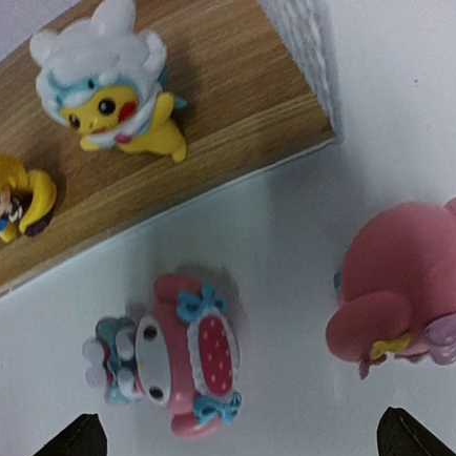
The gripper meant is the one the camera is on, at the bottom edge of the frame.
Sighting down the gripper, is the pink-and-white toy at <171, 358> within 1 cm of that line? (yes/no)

No

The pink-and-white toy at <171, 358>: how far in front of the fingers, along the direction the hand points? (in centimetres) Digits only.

2.0

